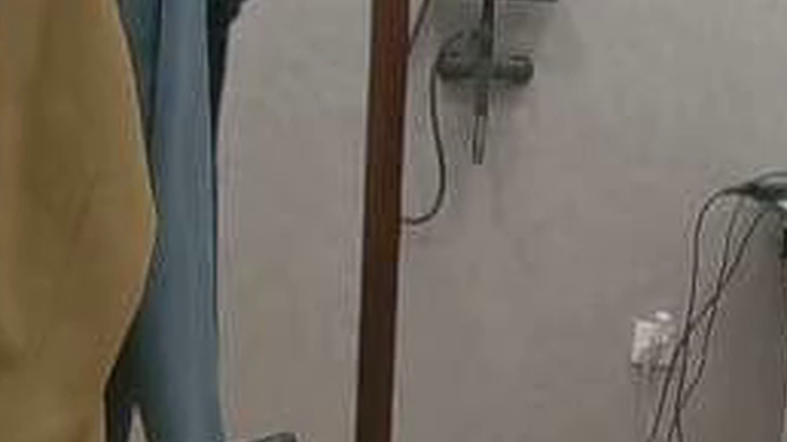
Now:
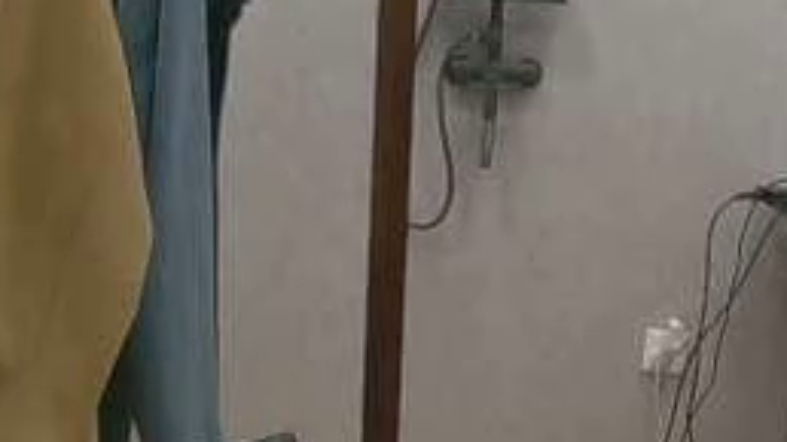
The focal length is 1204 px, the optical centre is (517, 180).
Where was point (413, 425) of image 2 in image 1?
[406, 418]
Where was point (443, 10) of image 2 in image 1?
[436, 8]
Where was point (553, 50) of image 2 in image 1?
[543, 47]
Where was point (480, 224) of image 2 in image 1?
[472, 218]
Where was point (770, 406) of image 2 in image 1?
[757, 398]
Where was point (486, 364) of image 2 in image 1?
[478, 356]
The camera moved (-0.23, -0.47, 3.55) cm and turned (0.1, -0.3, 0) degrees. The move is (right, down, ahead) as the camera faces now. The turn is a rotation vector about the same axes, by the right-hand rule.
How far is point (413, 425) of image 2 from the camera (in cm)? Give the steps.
Match in image 1: (406, 418)
Lens distortion: small
Corrected for the turn = (406, 418) rotated by (-0.1, 0.3, 0) degrees = (412, 420)
Shift in y = 420 - 425 = -5 px, too small to triangulate
Estimated depth ≈ 240.6 cm
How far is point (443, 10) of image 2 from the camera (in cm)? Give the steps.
Match in image 1: (436, 8)
Lens distortion: small
Corrected for the turn = (436, 8) rotated by (-0.1, 0.3, 0) degrees = (442, 10)
Shift in x = 442 - 443 = -1 px, too small to triangulate
Estimated depth ≈ 231.7 cm
